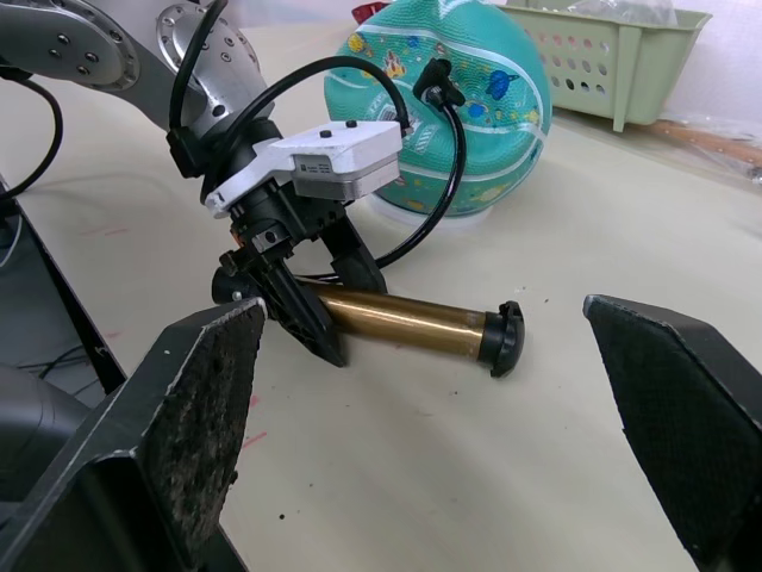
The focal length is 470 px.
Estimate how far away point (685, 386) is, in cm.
6.9
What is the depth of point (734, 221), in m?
0.430
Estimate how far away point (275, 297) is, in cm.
25.7
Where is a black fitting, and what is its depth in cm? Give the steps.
Location: (501, 346)
Endpoints: (495, 377), (509, 302)
Apparent size = sqrt((509 - 495)^2 + (377 - 302)^2) = 76 px
Actual size: about 4.3 cm
Distance = focal length * actual size / apparent size = 470 * 4.3 / 76 = 26.6 cm
